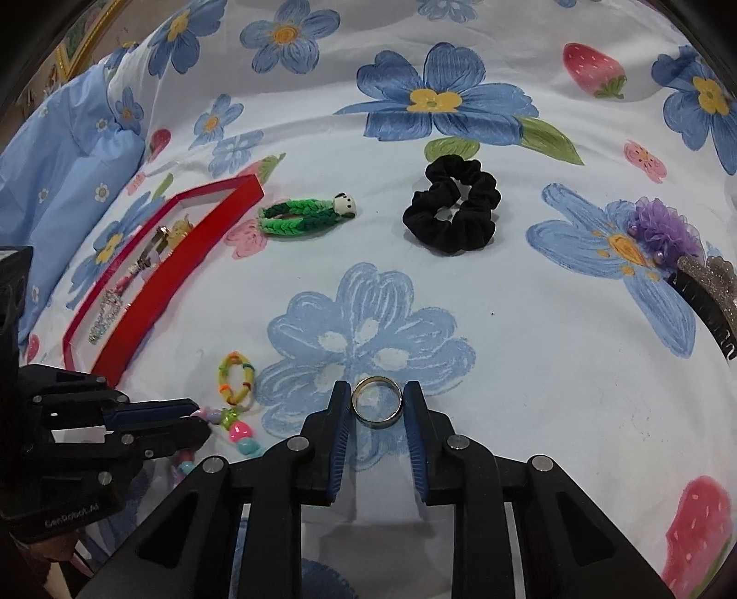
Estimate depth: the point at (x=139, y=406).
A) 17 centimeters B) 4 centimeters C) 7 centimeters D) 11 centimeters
D
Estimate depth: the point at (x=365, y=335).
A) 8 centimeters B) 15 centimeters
B
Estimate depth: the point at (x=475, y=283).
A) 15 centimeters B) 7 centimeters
A
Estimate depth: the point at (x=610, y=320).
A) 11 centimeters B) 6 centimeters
A
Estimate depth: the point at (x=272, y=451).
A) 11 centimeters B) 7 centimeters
B
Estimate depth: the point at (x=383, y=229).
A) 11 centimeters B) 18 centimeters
B
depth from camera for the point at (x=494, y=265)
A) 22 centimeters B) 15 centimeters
B
